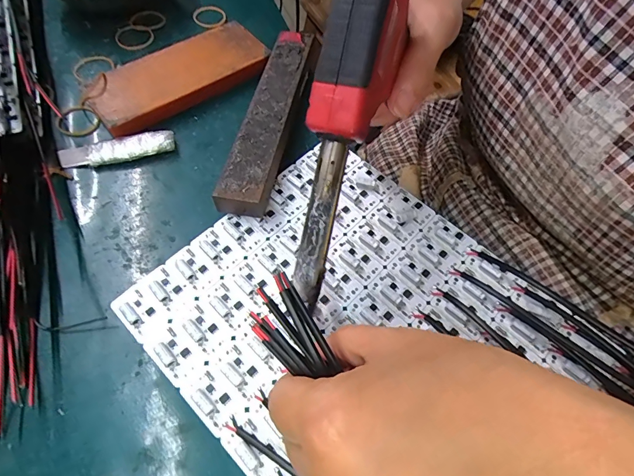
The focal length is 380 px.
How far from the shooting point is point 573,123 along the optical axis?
195mm

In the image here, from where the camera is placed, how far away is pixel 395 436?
0.121m

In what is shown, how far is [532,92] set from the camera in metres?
0.220

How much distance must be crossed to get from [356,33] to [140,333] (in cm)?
20.0

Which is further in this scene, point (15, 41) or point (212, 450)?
point (15, 41)

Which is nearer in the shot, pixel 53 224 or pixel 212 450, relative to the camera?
pixel 212 450

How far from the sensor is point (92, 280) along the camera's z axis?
0.784ft

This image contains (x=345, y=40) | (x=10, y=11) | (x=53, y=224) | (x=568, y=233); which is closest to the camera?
(x=345, y=40)

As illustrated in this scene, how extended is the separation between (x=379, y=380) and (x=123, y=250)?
0.195 meters

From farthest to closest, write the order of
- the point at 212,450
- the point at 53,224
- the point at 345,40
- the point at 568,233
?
1. the point at 53,224
2. the point at 568,233
3. the point at 212,450
4. the point at 345,40

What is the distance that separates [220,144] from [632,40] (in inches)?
10.00

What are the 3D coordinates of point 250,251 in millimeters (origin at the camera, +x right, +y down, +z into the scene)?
(-44, 9, 253)

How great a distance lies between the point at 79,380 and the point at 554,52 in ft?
1.037

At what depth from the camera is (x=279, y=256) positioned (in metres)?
0.251

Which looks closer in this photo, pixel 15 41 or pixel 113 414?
pixel 113 414

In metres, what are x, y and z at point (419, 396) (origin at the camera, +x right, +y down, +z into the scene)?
(0.034, 0.053, 0.126)

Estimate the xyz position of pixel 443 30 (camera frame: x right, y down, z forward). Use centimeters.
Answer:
(7.3, -11.9, 21.6)

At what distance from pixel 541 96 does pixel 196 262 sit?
0.230 m

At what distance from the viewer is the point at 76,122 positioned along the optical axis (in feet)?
0.991

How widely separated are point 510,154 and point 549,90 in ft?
0.160

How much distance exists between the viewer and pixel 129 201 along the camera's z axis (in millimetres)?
270

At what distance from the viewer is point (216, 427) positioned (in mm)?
200

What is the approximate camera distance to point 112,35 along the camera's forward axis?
34.9 centimetres
